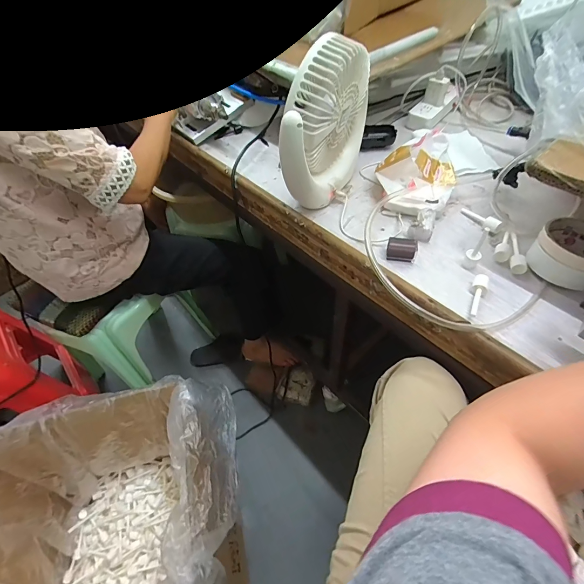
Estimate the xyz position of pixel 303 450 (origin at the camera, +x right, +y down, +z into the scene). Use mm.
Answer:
(36, 499, 1038)

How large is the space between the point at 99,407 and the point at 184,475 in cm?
21.5

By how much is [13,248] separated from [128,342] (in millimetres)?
328

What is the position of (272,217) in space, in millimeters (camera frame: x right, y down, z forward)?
(-33, -130, 577)

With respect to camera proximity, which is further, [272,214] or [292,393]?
[292,393]

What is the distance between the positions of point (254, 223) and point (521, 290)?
18.02 inches

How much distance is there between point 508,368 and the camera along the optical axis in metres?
0.368

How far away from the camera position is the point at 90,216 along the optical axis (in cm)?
63.0

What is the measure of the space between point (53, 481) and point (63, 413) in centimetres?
19.4

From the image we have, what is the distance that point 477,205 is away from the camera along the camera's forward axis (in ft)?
1.761

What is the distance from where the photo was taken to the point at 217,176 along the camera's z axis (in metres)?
0.651

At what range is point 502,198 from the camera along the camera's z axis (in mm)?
560

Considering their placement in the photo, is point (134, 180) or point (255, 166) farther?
point (255, 166)

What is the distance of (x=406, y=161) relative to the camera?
19.82 inches

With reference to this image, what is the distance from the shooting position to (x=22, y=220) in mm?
553

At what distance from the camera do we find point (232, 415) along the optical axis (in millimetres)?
709

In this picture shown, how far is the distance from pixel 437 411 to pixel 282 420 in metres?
0.757

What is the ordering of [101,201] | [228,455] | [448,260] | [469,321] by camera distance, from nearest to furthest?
[469,321], [448,260], [101,201], [228,455]

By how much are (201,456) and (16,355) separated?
0.592m

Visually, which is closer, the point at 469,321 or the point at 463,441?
the point at 463,441

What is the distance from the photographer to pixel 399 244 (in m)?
0.464

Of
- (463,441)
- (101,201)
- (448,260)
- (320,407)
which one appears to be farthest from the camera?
(320,407)

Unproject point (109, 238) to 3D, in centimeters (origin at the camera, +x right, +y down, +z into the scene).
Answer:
(-36.3, -10.6, 65.8)
